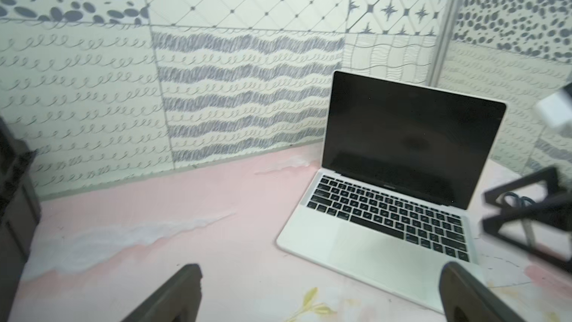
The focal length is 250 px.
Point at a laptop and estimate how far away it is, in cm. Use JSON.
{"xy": [379, 218], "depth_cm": 46.0}
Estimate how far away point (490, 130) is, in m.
0.43
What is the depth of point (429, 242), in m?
0.42
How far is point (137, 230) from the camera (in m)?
0.40
